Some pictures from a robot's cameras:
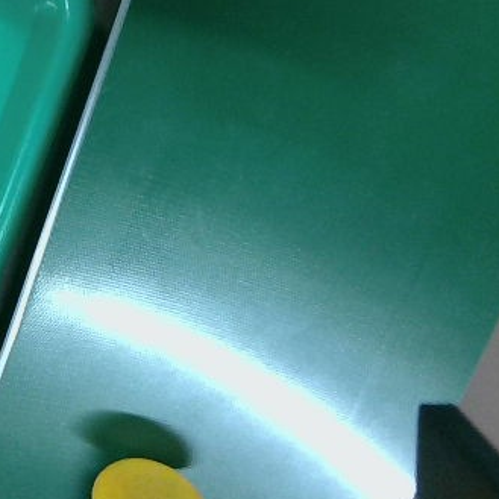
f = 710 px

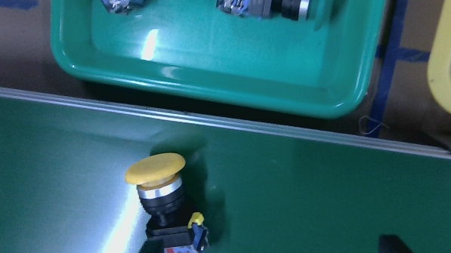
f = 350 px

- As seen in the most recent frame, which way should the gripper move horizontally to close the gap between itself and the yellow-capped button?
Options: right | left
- left
